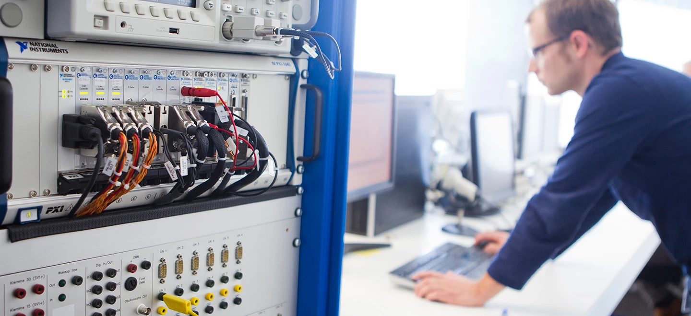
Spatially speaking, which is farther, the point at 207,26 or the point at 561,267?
the point at 561,267

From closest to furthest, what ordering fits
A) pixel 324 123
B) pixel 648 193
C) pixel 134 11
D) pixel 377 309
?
pixel 134 11 → pixel 324 123 → pixel 377 309 → pixel 648 193

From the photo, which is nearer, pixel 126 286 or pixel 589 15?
pixel 126 286

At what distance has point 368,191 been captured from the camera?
64.9 inches

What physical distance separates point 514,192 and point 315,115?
5.36ft

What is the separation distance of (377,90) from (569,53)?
58 cm

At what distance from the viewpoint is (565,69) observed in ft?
5.18

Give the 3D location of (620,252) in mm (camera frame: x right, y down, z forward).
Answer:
(921, 318, 1770)

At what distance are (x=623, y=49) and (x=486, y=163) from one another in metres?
2.45

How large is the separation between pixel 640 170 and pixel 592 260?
389 mm

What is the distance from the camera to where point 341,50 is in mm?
868

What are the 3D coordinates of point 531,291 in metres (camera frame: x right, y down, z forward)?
(0.49, 0.35, 1.40)

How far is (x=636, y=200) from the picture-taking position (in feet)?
4.98

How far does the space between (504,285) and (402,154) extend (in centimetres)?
72

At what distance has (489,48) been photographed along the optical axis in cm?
310

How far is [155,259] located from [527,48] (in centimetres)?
297

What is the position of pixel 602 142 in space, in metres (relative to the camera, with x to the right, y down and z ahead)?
(0.64, -0.04, 1.32)

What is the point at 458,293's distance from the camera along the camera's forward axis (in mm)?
1281

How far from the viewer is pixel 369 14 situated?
97.3 inches

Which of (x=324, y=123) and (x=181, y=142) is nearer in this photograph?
(x=181, y=142)

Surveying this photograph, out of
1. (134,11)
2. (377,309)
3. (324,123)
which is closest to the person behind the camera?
(134,11)

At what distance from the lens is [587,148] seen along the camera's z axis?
132cm

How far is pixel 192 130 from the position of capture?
70 centimetres
